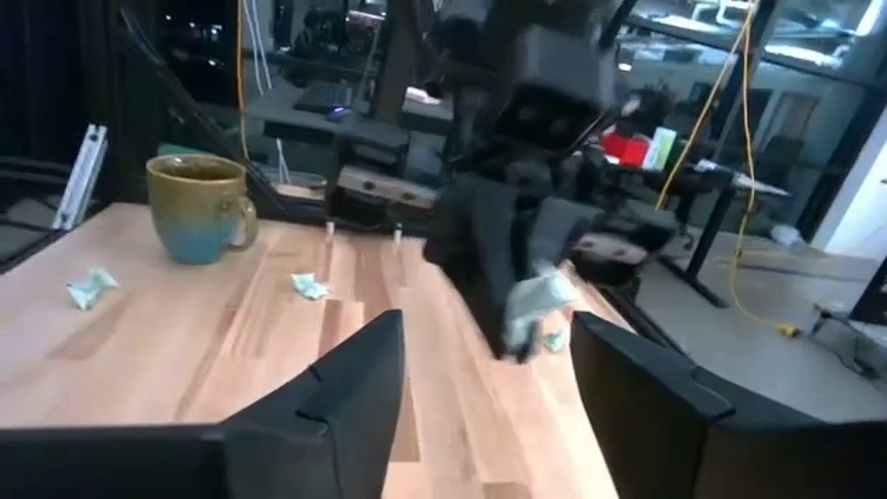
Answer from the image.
Q: gripper aperture needed for the mug? Report lengths in centimeters.
A: My estimate is 10.2 cm.
